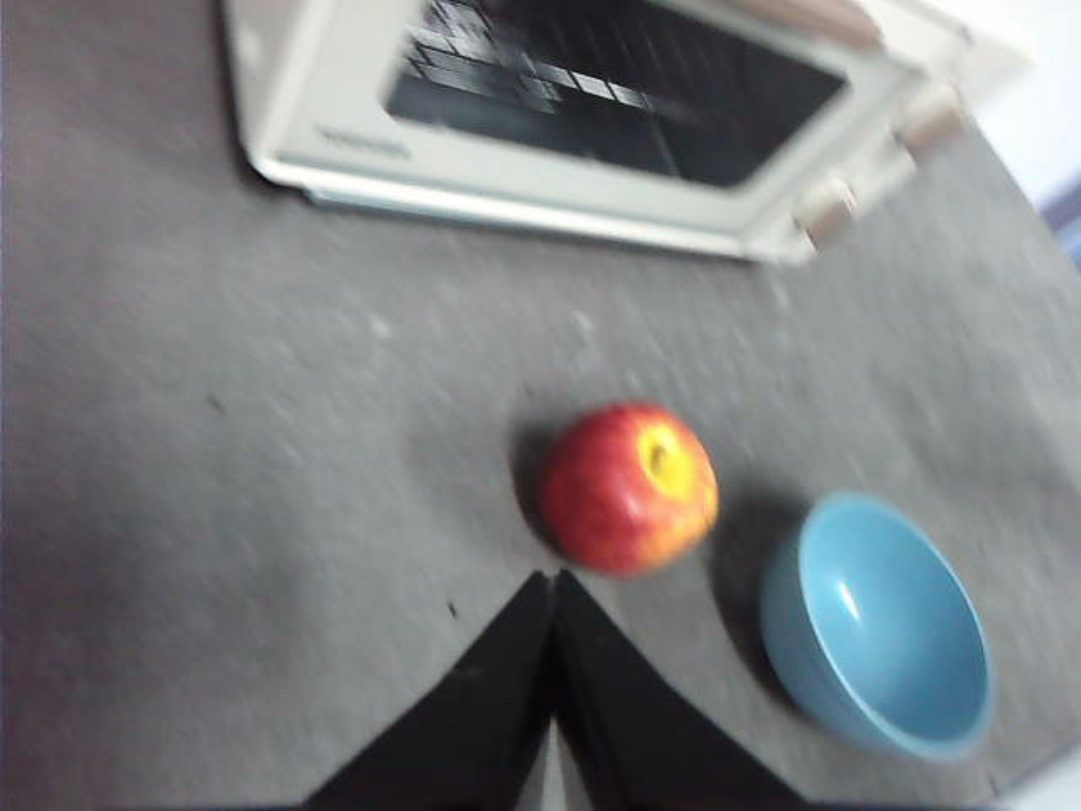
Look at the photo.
**Could you tell me the width of the apple at (629, 487)? Round it.**
8 cm wide.

**In this picture, how far from the camera is the apple at (629, 487)? Round it.**
It's 31 cm away.

**Camera-to-bowl at (879, 627) range? Round it.**
Somewhere near 42 cm.

**What's the as-the-crow-flies distance from the apple at (629, 487) to the bowl at (879, 627)? Round it.**
Looks like 20 cm.

